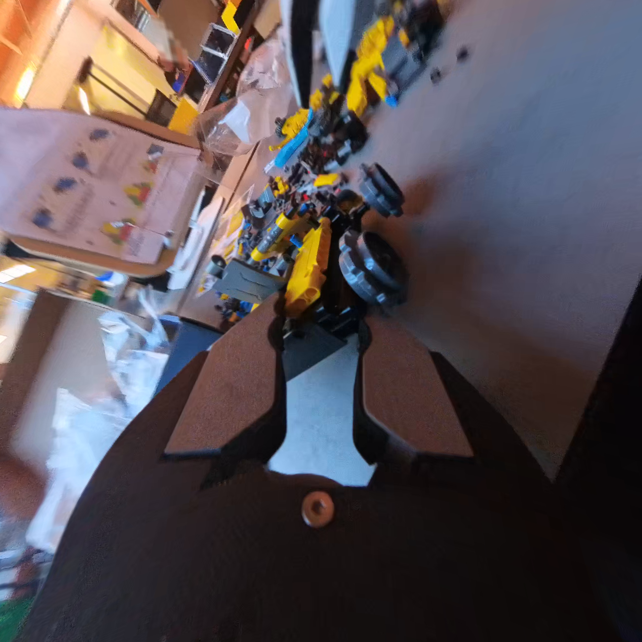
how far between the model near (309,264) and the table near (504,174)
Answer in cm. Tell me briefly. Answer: Around 12.3 centimeters.
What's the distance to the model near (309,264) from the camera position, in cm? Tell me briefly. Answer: Roughly 12.7 centimeters from the viewpoint.
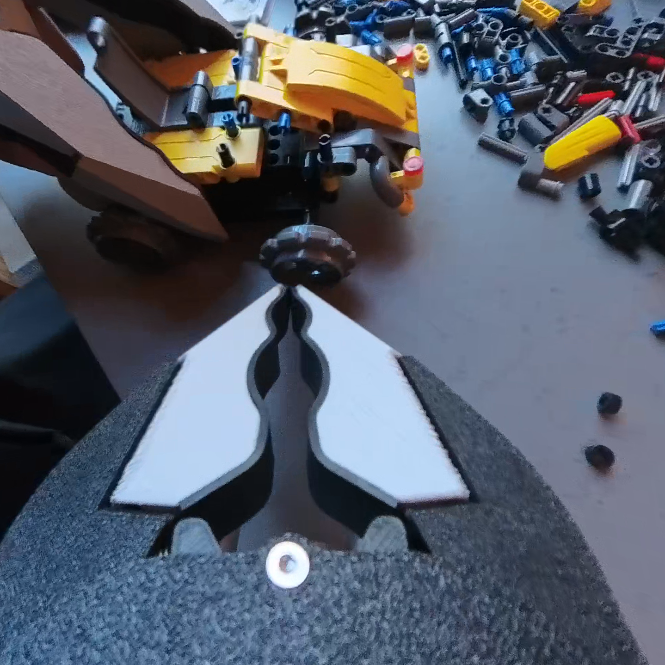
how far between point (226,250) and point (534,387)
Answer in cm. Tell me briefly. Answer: Around 14.8 centimeters.
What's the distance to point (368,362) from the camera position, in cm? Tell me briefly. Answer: Roughly 9.8 centimeters from the viewpoint.
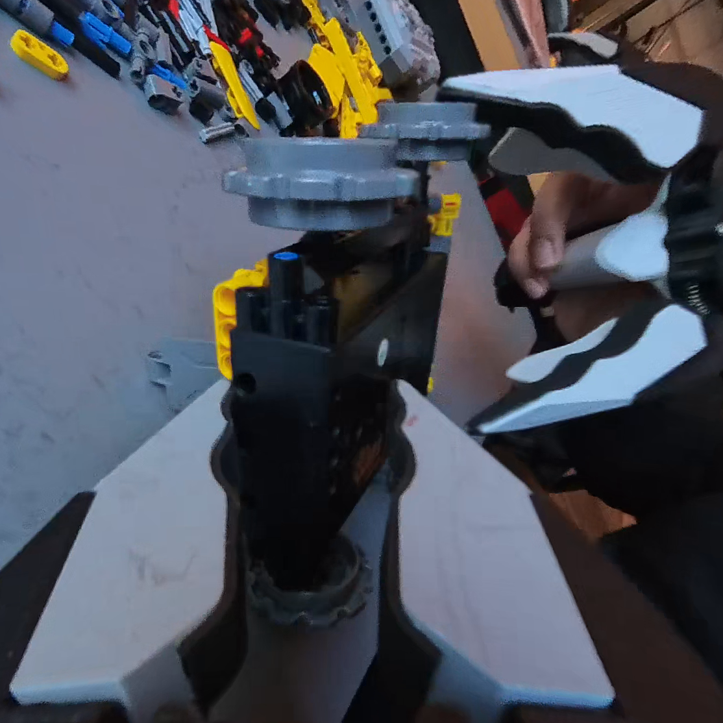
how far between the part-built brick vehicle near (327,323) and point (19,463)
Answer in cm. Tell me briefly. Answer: Around 8.1 centimeters.
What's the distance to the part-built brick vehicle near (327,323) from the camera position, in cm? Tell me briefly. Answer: Roughly 10.8 centimeters from the viewpoint.
